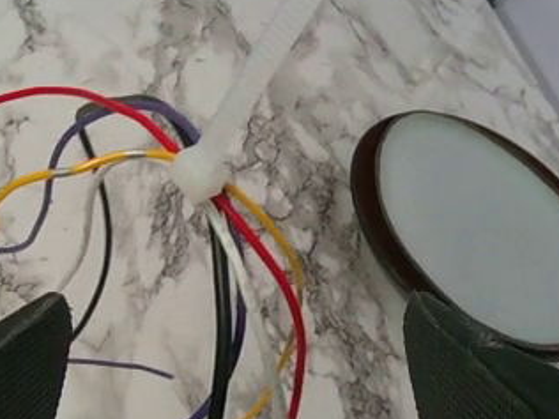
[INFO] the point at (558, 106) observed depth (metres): 0.71
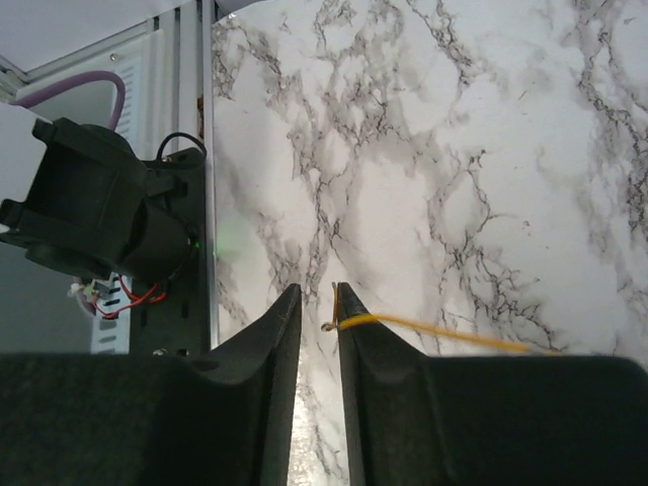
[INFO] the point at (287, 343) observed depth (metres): 0.11
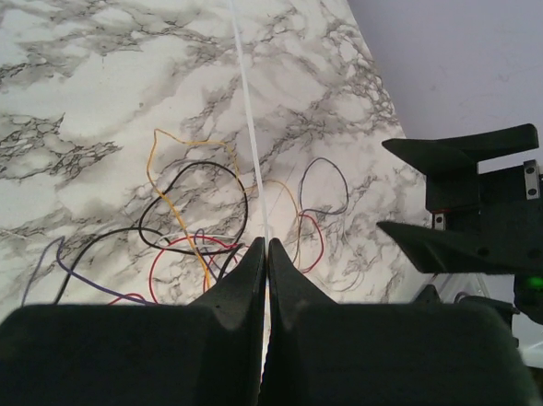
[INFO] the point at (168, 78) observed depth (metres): 0.41
